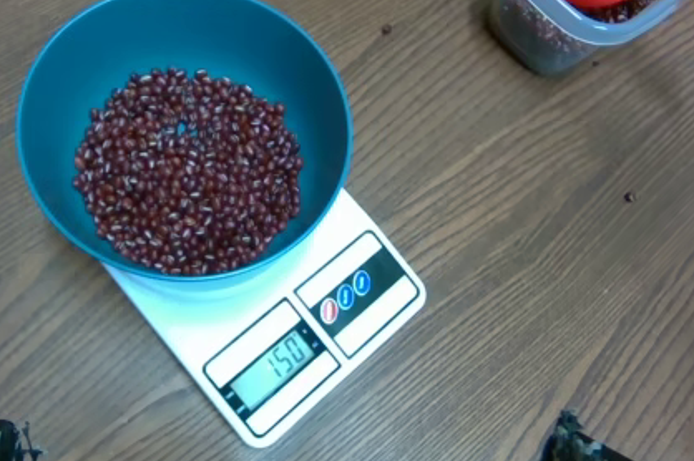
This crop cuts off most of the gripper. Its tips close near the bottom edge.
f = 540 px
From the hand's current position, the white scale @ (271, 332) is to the left.
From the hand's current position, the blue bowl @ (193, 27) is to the left.
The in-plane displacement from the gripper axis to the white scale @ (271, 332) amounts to 11 millimeters to the left and 111 millimeters down.
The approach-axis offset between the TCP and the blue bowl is 269 millimeters.
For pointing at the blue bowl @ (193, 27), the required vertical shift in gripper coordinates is up.
